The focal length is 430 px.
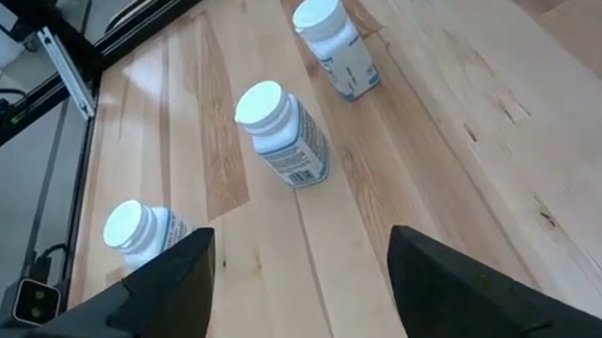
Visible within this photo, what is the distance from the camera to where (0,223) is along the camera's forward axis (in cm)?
240.3

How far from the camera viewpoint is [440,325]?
0.083m

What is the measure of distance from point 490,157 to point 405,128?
6.9 centimetres

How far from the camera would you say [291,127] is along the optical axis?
316 millimetres

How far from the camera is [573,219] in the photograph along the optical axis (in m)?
0.258

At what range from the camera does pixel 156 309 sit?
6.3 cm

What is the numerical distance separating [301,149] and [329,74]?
0.275 ft

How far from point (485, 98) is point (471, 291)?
11.24 inches

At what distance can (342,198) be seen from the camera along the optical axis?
340 millimetres

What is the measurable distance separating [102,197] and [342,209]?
32.5 centimetres

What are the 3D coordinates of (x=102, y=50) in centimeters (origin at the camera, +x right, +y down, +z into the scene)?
(-34.3, -20.4, 71.0)

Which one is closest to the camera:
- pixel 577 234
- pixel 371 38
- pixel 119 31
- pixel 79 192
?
pixel 577 234

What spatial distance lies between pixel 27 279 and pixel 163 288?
42.3 centimetres

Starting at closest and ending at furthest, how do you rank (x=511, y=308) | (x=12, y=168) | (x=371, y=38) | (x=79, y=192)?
(x=511, y=308) → (x=371, y=38) → (x=79, y=192) → (x=12, y=168)

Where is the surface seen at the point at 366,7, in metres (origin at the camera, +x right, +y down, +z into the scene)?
(0.067, -0.168, 0.453)

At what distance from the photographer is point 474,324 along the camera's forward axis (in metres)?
0.072

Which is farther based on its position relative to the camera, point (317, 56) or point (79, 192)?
point (79, 192)

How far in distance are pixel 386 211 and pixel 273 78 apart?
8.56 inches

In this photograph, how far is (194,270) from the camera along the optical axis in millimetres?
81

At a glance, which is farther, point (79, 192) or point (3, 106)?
point (3, 106)

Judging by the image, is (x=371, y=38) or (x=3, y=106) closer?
(x=371, y=38)

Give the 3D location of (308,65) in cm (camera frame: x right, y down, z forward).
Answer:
(0.6, -10.7, 44.7)

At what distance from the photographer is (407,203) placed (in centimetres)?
31.1
